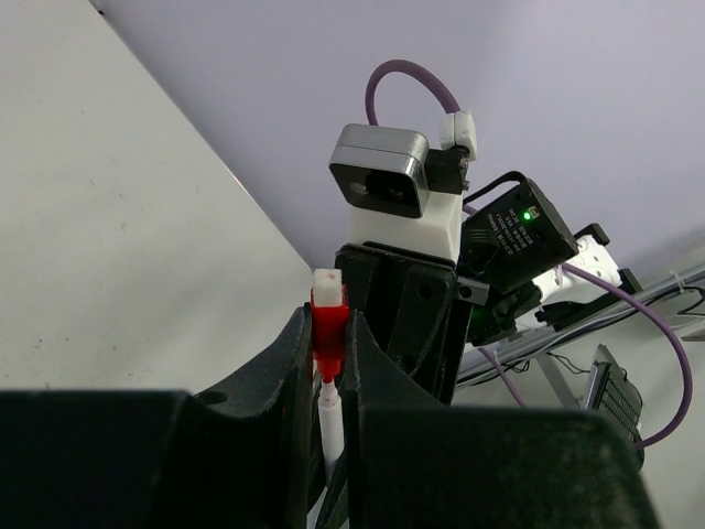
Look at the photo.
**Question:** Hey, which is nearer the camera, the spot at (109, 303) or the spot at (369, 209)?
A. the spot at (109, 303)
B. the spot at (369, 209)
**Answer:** B

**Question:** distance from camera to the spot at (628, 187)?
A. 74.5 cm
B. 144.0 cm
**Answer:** A

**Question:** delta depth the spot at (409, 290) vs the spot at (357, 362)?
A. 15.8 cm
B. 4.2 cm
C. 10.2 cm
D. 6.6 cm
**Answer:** C

